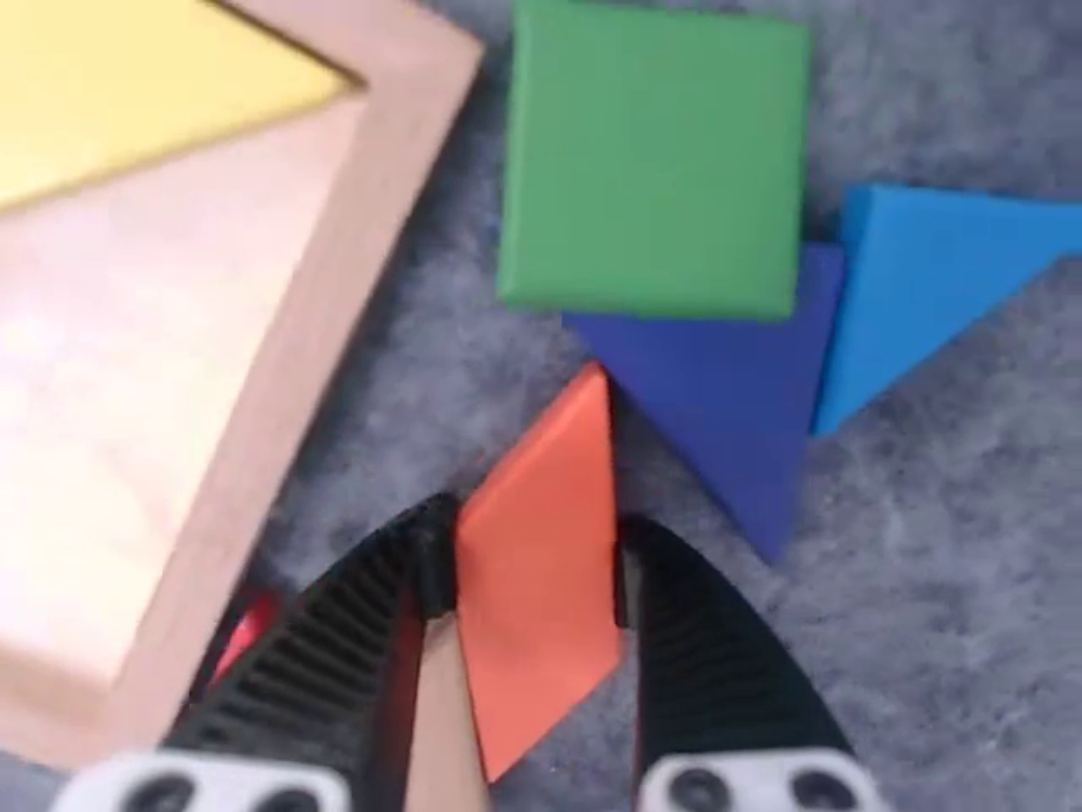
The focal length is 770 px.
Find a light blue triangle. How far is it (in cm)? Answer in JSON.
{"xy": [920, 271], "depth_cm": 10.6}
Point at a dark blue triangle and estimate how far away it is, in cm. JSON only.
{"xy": [737, 389], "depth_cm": 11.0}
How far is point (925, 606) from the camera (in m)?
0.132
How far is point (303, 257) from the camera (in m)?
0.103
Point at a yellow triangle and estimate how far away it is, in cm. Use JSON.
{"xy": [137, 85], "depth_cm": 9.8}
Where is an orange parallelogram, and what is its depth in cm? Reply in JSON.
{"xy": [541, 576], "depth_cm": 11.6}
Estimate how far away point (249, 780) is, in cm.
7.2
